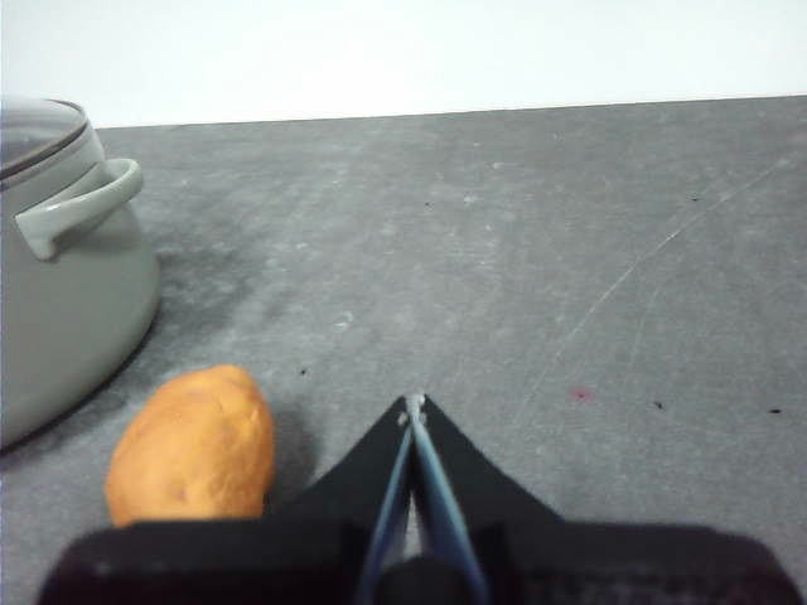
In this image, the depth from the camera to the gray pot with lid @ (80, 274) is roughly 299mm.
